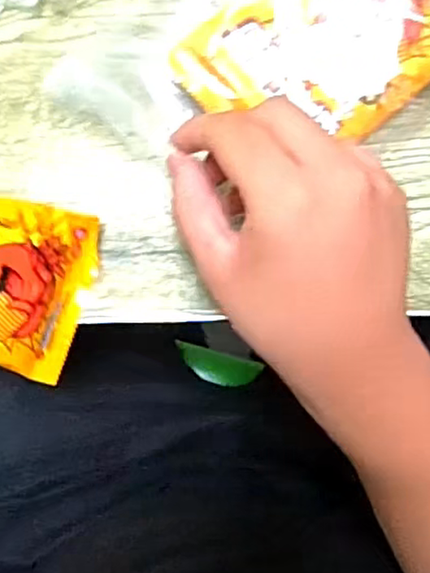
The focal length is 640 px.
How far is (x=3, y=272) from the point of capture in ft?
1.022

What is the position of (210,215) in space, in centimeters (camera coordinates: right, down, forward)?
(-0.2, -2.9, 27.8)

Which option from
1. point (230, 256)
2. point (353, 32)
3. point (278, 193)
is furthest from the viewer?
point (353, 32)

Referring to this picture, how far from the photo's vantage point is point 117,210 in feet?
1.125

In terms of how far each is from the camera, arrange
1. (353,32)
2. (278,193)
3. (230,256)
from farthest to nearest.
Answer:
(353,32) → (230,256) → (278,193)

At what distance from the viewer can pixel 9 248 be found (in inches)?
12.11

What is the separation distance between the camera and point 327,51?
1.048ft

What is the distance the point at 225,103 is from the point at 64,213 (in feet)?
0.310

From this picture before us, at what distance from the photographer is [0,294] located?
31.3 centimetres

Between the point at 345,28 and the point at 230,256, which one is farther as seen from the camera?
the point at 345,28

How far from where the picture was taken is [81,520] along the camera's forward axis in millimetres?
420

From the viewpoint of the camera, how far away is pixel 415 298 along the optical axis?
13.50 inches

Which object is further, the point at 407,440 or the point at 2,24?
the point at 2,24

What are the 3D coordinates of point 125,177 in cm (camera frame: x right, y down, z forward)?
(-4.7, -5.6, 34.1)

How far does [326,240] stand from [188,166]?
7.7 centimetres

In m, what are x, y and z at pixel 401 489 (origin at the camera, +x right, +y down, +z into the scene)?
(0.089, 0.097, 0.297)

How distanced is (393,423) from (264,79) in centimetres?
17.3

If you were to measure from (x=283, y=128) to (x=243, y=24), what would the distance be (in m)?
0.084

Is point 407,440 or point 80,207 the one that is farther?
point 80,207

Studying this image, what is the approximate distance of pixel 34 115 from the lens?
0.345m

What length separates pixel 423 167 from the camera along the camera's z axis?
34.6cm

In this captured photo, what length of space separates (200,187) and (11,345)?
0.427ft

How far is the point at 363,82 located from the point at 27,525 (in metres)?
0.345
